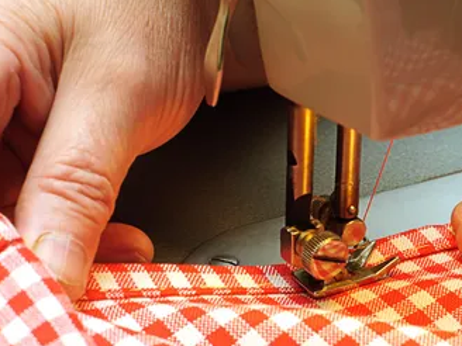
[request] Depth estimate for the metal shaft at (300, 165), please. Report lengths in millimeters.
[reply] I'd say 357 mm.
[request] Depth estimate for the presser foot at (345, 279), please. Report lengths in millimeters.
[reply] I'd say 356 mm.
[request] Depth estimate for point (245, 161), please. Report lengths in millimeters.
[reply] I'd say 452 mm.
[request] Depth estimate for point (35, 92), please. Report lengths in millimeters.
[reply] I'd say 357 mm.
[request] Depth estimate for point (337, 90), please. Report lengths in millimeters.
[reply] I'd say 315 mm.
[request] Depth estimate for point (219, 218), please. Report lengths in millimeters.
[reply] I'd say 416 mm.
